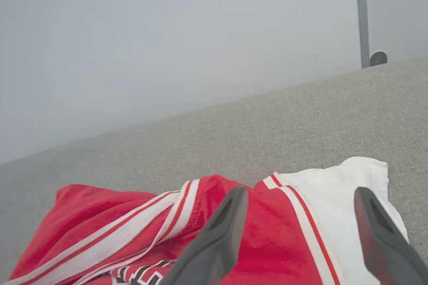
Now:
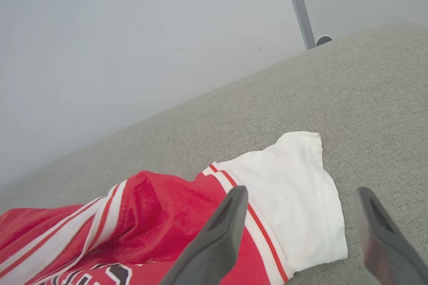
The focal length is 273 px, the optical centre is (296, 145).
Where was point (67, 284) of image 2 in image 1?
[136, 279]
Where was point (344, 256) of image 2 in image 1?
out of view
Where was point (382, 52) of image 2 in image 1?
out of view
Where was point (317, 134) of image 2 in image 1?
[385, 164]
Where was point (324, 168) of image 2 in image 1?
[389, 200]
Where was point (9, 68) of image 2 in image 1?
[75, 39]
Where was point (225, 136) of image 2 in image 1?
[284, 145]
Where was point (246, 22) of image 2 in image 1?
[307, 28]
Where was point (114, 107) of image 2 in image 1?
[166, 90]
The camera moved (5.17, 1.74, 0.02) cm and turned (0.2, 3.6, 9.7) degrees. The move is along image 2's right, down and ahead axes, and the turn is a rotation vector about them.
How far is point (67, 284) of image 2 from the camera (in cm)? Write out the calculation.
Same point in image 1: (136, 279)
Lens distortion: too large to triangulate
Depth by eye ≈ 18.2 cm
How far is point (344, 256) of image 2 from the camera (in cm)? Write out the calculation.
Same point in image 1: out of view, so can't triangulate
Depth by eye ≈ 20.3 cm
